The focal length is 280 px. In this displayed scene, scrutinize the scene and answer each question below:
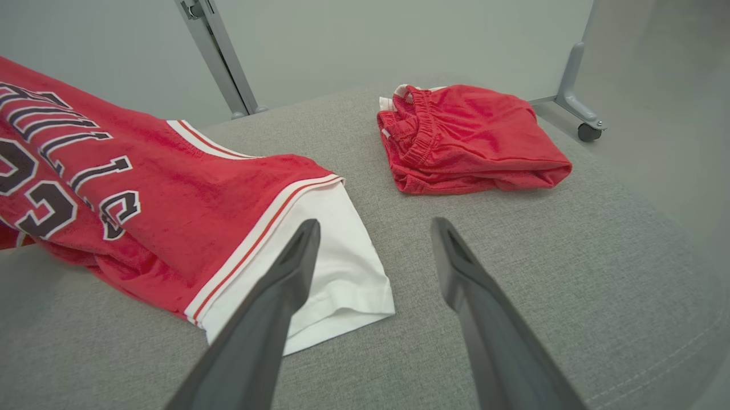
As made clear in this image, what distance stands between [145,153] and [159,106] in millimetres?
623

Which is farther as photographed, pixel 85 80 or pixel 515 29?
pixel 515 29

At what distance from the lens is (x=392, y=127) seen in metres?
0.270

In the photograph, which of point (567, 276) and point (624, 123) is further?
point (624, 123)

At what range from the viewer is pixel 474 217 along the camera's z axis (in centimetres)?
24.4

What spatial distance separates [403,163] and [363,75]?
23.44 inches

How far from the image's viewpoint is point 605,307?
0.614ft

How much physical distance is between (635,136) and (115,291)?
1289 mm

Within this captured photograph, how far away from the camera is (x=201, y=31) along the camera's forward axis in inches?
24.59

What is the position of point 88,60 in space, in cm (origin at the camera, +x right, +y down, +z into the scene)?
(-62.4, -32.9, 60.1)

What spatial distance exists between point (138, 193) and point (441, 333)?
25.3 cm

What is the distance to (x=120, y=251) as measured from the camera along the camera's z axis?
0.227 meters

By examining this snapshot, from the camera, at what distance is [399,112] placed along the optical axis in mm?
307

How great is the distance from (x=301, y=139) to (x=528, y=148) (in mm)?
254

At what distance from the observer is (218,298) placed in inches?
8.12

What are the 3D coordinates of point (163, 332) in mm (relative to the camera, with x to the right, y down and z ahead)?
(-149, 96, 206)

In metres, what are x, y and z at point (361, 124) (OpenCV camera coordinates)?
(-0.002, -0.104, 0.366)

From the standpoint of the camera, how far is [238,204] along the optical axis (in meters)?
0.240

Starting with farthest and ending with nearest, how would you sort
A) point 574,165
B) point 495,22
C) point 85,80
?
point 495,22, point 85,80, point 574,165

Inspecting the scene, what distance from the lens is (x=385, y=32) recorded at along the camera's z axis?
707 millimetres

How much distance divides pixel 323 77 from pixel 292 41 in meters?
0.115

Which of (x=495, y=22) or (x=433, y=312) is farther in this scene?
(x=495, y=22)

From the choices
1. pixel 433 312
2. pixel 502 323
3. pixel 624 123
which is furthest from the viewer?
pixel 624 123
